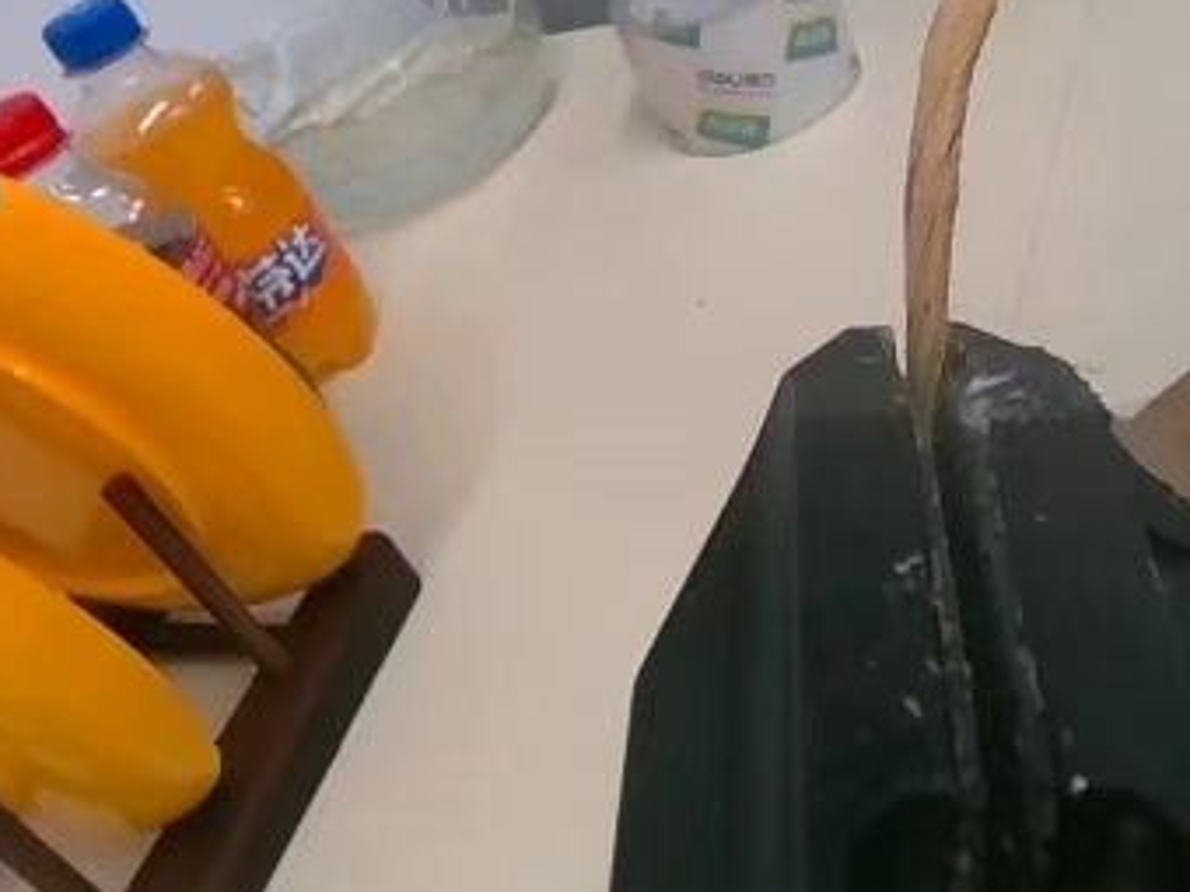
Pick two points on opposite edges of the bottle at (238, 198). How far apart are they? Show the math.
Real span ~ 15.5 cm
Edges: (56, 16), (373, 333)
Span in the image = sqrt((373 - 56)**2 + (333 - 16)**2) = 448 px
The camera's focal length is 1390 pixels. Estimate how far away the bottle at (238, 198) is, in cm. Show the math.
Distance = focal length * real span / span in the image = 1390 * 15.5 / 448 = 48.1 cm
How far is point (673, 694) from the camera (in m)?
0.07
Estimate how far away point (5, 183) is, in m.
0.30
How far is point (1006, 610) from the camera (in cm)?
6.4
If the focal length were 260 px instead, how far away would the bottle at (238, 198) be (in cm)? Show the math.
Distance = focal length * real span / span in the image = 260 * 15.5 / 448 = 9.0 cm
